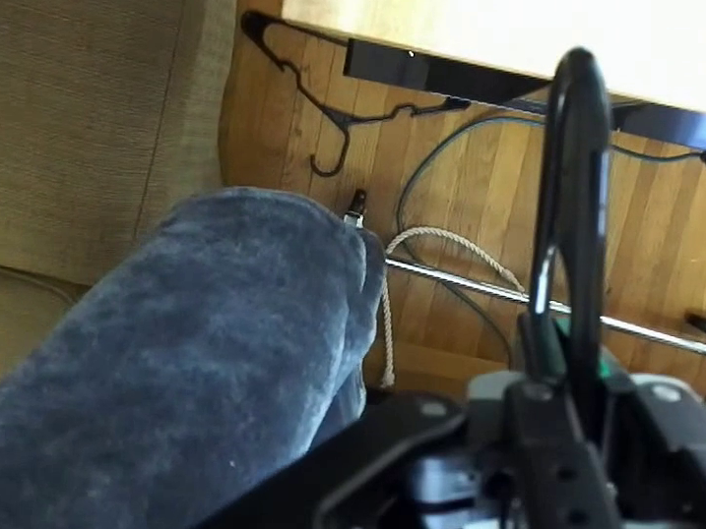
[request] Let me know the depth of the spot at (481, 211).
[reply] about 4.2 ft
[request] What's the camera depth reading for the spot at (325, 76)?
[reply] about 4.2 ft
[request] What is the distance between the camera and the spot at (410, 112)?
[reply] about 4.2 ft
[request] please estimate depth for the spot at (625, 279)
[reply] about 4.2 ft
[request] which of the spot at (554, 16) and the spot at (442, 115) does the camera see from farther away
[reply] the spot at (442, 115)
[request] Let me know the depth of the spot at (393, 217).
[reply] about 4.3 ft
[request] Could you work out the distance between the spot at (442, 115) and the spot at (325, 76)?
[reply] about 0.7 ft
